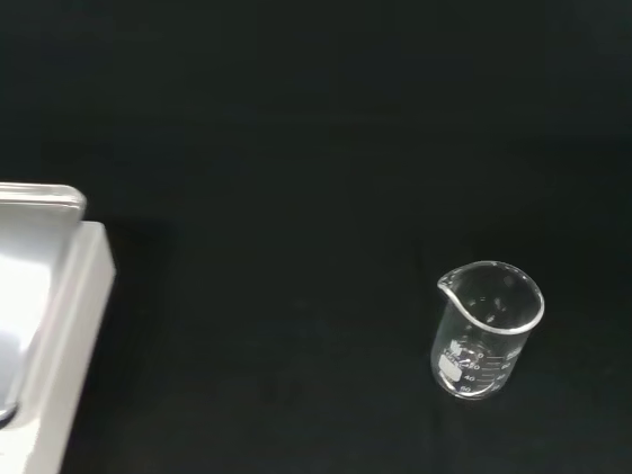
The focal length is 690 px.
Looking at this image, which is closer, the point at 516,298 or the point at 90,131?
the point at 516,298

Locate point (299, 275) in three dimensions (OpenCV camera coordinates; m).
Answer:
(-0.012, 0.028, 0.494)

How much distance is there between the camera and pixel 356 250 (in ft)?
1.686

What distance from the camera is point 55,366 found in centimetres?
37.2

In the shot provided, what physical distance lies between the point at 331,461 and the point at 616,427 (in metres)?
0.180

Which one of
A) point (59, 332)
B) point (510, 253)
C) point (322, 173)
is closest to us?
point (59, 332)

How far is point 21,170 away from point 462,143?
0.367 m

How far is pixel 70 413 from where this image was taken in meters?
0.398

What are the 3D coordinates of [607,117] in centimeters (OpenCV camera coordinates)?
(27.8, -11.4, 65.4)

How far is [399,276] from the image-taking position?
50.0 centimetres

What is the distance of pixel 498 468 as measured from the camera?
1.326 ft

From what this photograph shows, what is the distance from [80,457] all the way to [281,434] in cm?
11.2

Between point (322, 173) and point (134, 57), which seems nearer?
point (322, 173)

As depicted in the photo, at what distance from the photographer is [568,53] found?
2.390 feet

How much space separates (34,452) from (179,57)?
0.426m

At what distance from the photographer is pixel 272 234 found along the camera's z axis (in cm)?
51.8

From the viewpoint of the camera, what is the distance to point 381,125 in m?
0.620

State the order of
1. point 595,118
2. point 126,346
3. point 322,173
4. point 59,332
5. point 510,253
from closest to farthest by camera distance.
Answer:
point 59,332, point 126,346, point 510,253, point 322,173, point 595,118

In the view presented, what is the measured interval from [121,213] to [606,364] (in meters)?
0.361

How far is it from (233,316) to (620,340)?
26.6 centimetres

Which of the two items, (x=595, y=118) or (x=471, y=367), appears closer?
(x=471, y=367)

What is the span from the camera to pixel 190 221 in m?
0.522

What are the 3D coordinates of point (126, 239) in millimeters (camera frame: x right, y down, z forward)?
(-137, 2, 506)
